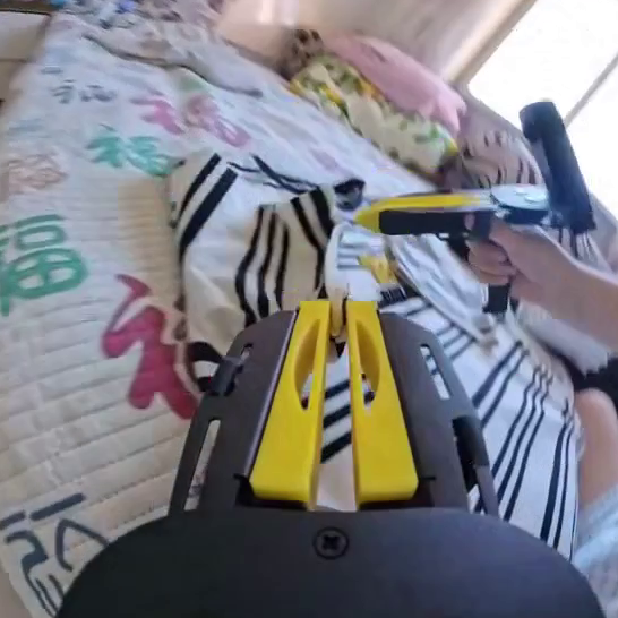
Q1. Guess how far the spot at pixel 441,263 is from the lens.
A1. around 63.2 cm

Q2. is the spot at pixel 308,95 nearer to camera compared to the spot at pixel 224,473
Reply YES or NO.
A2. NO

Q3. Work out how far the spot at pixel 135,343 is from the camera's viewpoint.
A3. around 19.6 cm

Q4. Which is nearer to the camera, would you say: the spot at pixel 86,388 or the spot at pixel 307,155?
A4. the spot at pixel 86,388

